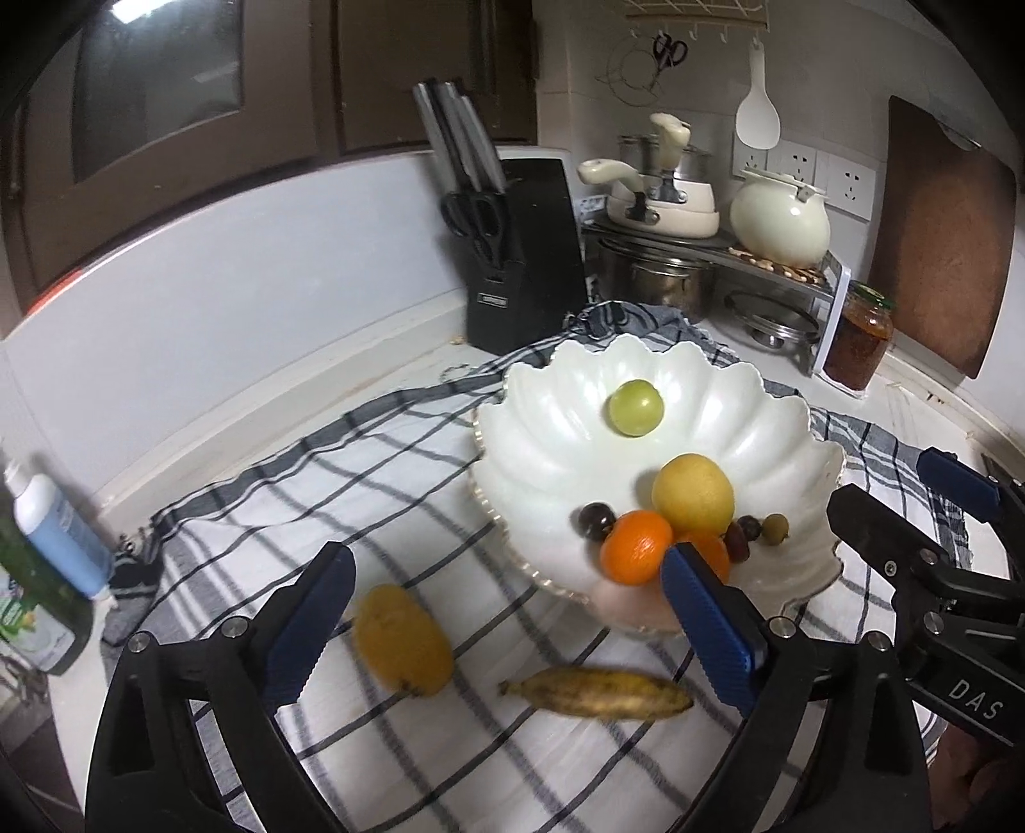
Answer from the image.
Query: If a printer prints this photo starting from its bottom edge, which of the black knife block at (x=523, y=257) or the yellow lemon at (x=692, y=495) gets printed first?
Result: The yellow lemon.
Query: Packing a shelf left to right in the order shown in the photo, does the yellow mango at (x=402, y=639) go in before or after the cream kettle at (x=779, y=222)?
Result: Before.
Query: Dragging both straight at the camera, does the yellow mango at (x=402, y=639) reach it after the black knife block at (x=523, y=257)?
Result: No.
Query: Placing cropped thumbnails of the yellow mango at (x=402, y=639) and the yellow lemon at (x=692, y=495) side by side in their original left-to-right order, which would be at the right end, the yellow mango at (x=402, y=639) or the yellow lemon at (x=692, y=495)?
Result: The yellow lemon.
Query: Suppose a robot drags the white scalloped bowl at (x=756, y=411) a little to the right. Relative to the image, is that toward the centre or away from the centre?
Result: Away from the centre.
